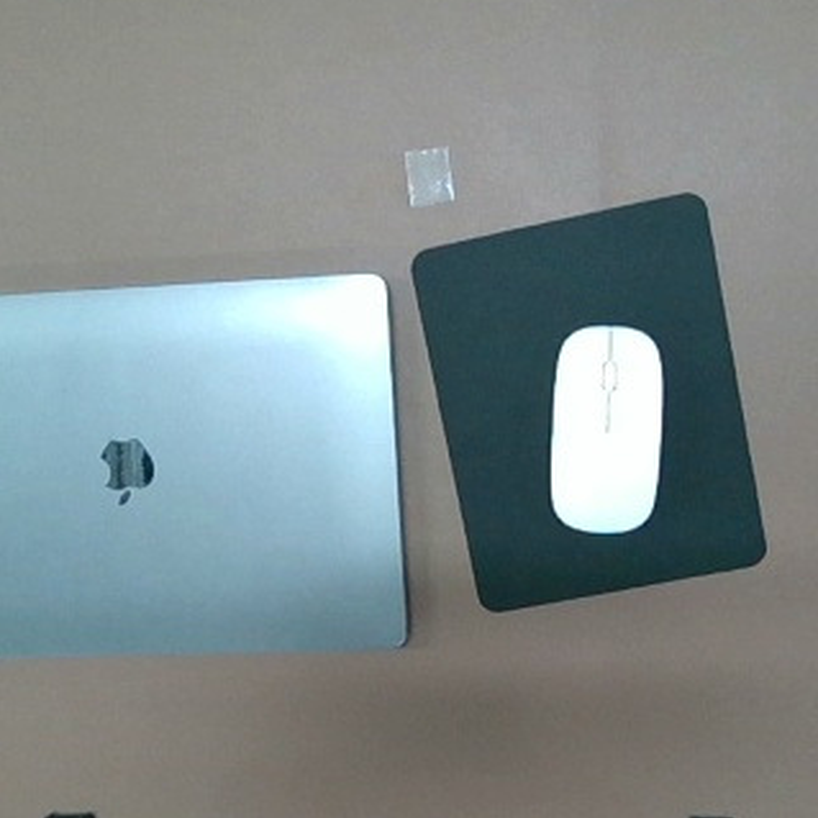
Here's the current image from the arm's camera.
> In this frame rotated by 180 degrees, is the white mouse at (611, 378) to the left or right of the silver laptop at (132, 467)?
(A) right
(B) left
B
> Scanning the picture left to right like English text, which would you reach first, the silver laptop at (132, 467) or the white mouse at (611, 378)?
(A) the silver laptop
(B) the white mouse
A
> If a slot were cut just big enough for the white mouse at (611, 378) to pass through lying flat, could the silver laptop at (132, 467) also pass through it?
(A) yes
(B) no
B
